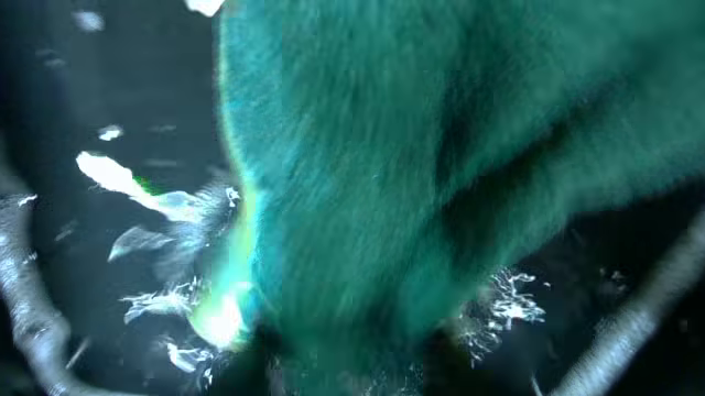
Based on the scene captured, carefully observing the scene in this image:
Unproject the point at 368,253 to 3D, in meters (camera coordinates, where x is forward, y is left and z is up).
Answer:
(0.079, -0.003, -0.012)

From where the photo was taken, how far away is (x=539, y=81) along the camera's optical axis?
7.0 cm

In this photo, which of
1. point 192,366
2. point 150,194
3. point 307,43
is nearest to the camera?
point 307,43

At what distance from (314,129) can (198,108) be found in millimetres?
27

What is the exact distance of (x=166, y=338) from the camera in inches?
4.40

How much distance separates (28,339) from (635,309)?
0.188m

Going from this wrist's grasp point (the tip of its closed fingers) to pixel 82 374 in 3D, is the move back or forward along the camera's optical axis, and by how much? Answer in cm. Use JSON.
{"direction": "forward", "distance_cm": 2.6}

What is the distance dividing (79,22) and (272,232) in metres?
0.057

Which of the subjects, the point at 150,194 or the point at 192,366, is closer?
the point at 150,194

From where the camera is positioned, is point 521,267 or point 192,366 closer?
point 521,267

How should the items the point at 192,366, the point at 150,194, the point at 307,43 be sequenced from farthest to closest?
1. the point at 192,366
2. the point at 150,194
3. the point at 307,43

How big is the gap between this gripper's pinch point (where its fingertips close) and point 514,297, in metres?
0.048

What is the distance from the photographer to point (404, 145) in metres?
0.073

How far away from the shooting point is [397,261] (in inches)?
3.18

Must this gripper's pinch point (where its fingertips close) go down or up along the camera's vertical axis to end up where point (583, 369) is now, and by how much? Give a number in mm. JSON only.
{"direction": "down", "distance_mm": 23}

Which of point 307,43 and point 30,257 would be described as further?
point 30,257

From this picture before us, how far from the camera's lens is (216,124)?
0.255ft

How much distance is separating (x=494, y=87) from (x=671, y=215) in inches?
2.43

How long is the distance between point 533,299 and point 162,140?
0.107 meters

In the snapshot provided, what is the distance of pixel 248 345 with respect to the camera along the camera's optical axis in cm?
7.1

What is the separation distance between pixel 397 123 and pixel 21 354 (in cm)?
14.2

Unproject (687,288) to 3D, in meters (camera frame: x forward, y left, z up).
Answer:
(0.101, -0.095, -0.026)

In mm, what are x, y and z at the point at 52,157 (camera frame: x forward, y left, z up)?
(84, 71, 10)

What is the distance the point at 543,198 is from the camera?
0.085 meters

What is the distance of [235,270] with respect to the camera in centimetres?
8.7

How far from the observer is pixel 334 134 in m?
0.071

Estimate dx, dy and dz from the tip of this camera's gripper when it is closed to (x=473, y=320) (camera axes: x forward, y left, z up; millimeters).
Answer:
(10, -36, -2)
